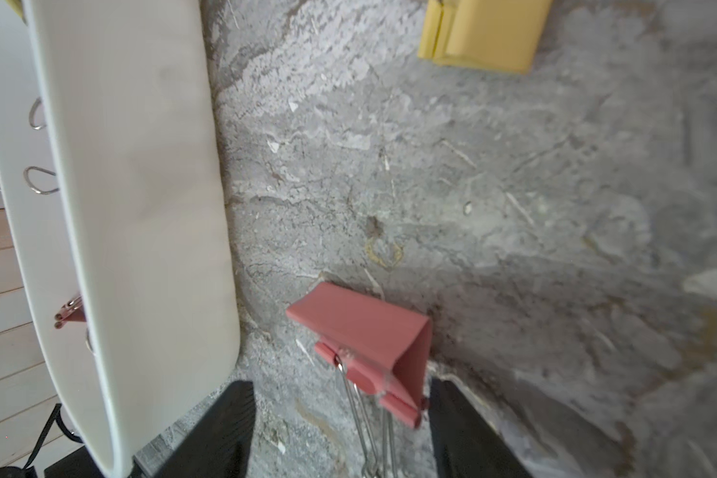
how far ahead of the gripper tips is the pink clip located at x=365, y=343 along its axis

6 mm.

